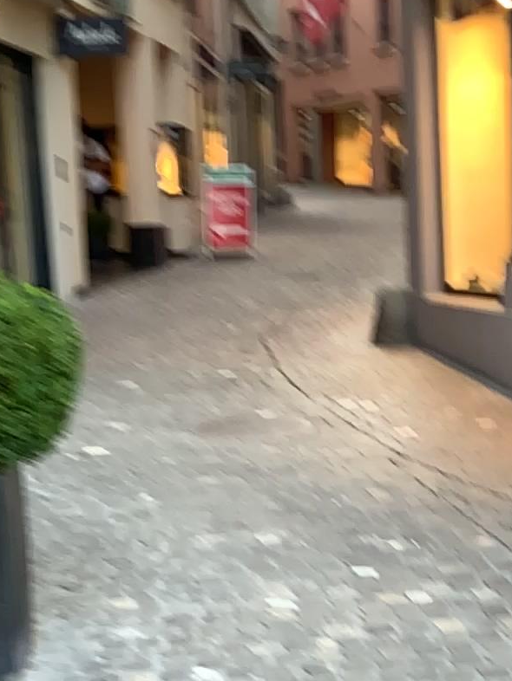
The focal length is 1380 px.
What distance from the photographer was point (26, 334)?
3.85 meters

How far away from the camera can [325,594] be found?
431 cm

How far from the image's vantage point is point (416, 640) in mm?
3917

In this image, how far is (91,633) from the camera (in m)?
4.03
